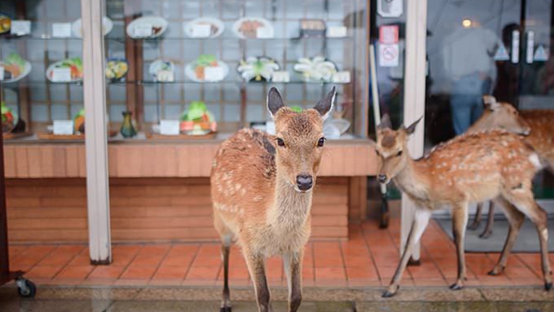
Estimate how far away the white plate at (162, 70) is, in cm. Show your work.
Edge pixels: (147, 70), (177, 70)
Actual span ≈ 32.1 cm
Span in pixels = 177 - 147 = 30 px
Focal length ≈ 550 px
Distance from the camera = focal length × actual span / span in pixels = 550 × 32.1 / 30 = 588.5 cm
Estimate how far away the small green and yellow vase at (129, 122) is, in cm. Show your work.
Edge pixels: (128, 110), (128, 138)
Actual span ≈ 28.5 cm
Span in pixels = 138 - 110 = 28 px
Distance from the camera = focal length × actual span / span in pixels = 550 × 28.5 / 28 = 559.8 cm
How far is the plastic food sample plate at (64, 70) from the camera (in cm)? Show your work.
Edge pixels: (45, 72), (83, 69)
Actual span ≈ 39.7 cm
Span in pixels = √((83 - 45)² + (72 - 69)²) = 38 px
Distance from the camera = focal length × actual span / span in pixels = 550 × 39.7 / 38 = 574.6 cm
